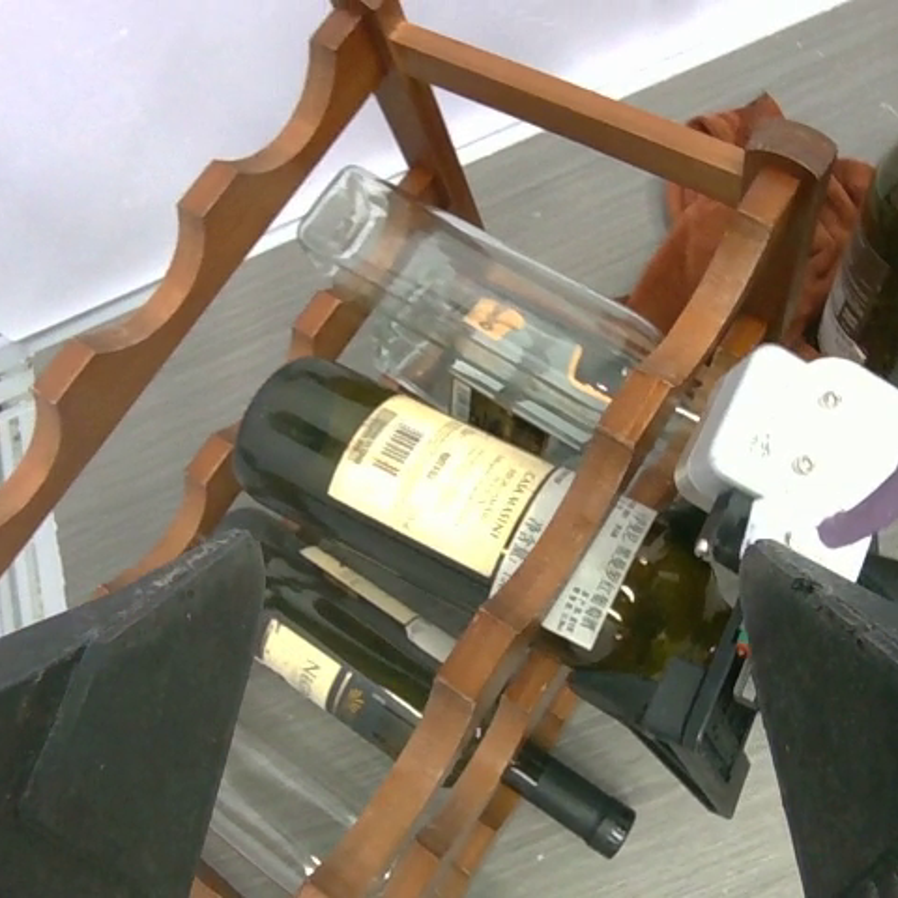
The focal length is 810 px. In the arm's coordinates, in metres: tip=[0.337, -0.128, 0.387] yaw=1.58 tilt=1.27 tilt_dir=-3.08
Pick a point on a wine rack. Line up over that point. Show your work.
Wine rack: pixel (376, 57)
Spot straight below the gripper: (619, 716)
Gap right in the image ≈ -0.081 m
Gap up in the image ≈ 0.272 m
Image right, in the arm's axes = (cos(yaw), sin(yaw)) = (cos(1.58), sin(1.58)) = (-0.009, 1.000)
Image up, in the arm's axes = (-sin(yaw), cos(yaw)) = (-1.000, -0.009)
Move = gap right * image right + gap up * image up = -0.081 * (-0.009, 1.000) + 0.272 * (-1.000, -0.009) = (-0.271, -0.083) m
Goal = tip + move = (0.337, -0.128) + (-0.271, -0.083) = (0.066, -0.211) m
Length of the move = sqrt((-0.271)^2 + (-0.083)^2) = 0.283 m
Lined up already (within 0.02 m)? 0.283 >= 0.02, so no
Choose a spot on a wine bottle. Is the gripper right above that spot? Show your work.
Wine bottle: pixel (333, 650)
Spot straight below the gripper: (619, 716)
Gap right in the image ≈ -0.151 m
Gap up in the image ≈ 0.031 m
Image right, in the arm's axes = (cos(yaw), sin(yaw)) = (cos(1.58), sin(1.58)) = (-0.009, 1.000)
Image up, in the arm's axes = (-sin(yaw), cos(yaw)) = (-1.000, -0.009)
Move = gap right * image right + gap up * image up = -0.151 * (-0.009, 1.000) + 0.031 * (-1.000, -0.009) = (-0.030, -0.151) m
Goal = tip + move = (0.337, -0.128) + (-0.030, -0.151) = (0.307, -0.279) m
Length of the move = sqrt((-0.030)^2 + (-0.151)^2) = 0.154 m
Lined up (within 0.02 m)? 0.154 >= 0.02, so no
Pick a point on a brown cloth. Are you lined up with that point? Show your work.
Brown cloth: pixel (659, 285)
Spot straight below the gripper: (619, 716)
Gap right in the image ≈ 0.045 m
Gap up in the image ≈ 0.275 m
Image right, in the arm's axes = (cos(yaw), sin(yaw)) = (cos(1.58), sin(1.58)) = (-0.009, 1.000)
Image up, in the arm's axes = (-sin(yaw), cos(yaw)) = (-1.000, -0.009)
Move = gap right * image right + gap up * image up = 0.045 * (-0.009, 1.000) + 0.275 * (-1.000, -0.009) = (-0.275, 0.043) m
Goal = tip + move = (0.337, -0.128) + (-0.275, 0.043) = (0.062, -0.085) m
Length of the move = sqrt((-0.275)^2 + 0.043^2) = 0.278 m
Lined up (within 0.02 m)? 0.278 >= 0.02, so no
